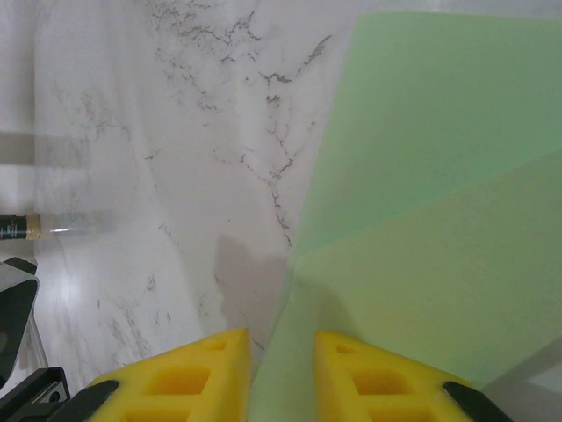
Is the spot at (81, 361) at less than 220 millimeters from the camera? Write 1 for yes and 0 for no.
0
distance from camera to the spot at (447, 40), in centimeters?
The spot at (447, 40) sits about 7.1 centimeters away.
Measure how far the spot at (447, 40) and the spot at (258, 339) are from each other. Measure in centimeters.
That's roughly 10.5 centimeters.
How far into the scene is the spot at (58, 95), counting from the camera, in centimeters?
I'd estimate 37.3 centimeters.
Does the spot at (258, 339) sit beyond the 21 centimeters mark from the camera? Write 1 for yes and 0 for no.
0
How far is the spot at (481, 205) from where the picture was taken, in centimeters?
Around 6.7 centimeters.
